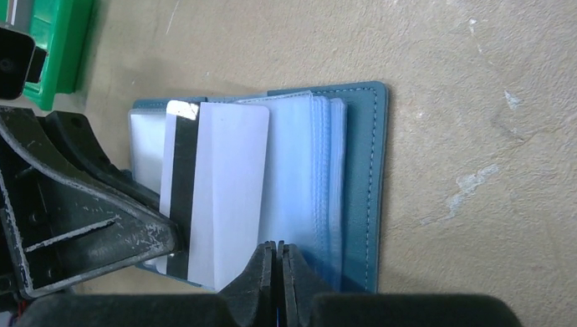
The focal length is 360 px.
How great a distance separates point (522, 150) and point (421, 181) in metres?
0.031

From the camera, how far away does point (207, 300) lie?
34 mm

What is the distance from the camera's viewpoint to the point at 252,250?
159 millimetres

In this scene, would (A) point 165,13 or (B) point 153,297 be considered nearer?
(B) point 153,297

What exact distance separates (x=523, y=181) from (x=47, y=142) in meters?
0.216

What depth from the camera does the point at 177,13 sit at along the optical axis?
0.752ft

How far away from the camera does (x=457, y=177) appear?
0.384ft

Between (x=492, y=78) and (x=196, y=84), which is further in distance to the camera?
(x=196, y=84)

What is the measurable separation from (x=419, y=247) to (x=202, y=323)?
10.7 cm

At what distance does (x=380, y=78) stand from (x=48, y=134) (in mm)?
186

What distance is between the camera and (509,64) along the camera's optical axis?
108 millimetres

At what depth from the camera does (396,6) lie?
13.3 cm

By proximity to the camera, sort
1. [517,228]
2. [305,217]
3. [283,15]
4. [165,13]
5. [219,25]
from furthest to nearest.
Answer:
[165,13], [219,25], [283,15], [305,217], [517,228]

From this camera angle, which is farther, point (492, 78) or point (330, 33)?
point (330, 33)

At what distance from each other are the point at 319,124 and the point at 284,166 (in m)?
0.024

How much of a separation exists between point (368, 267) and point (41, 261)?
0.160 metres

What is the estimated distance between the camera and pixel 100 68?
309mm

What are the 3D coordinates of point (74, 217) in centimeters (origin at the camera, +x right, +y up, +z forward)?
(-10.8, -2.7, 18.0)

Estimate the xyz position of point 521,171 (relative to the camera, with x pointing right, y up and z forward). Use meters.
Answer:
(0.068, -0.002, 0.105)

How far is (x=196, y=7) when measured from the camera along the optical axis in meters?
0.215

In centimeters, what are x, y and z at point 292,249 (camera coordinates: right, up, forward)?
(0.1, -3.1, 12.8)

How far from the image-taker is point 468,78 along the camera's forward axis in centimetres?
11.6

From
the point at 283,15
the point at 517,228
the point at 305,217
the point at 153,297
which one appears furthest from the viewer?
the point at 283,15
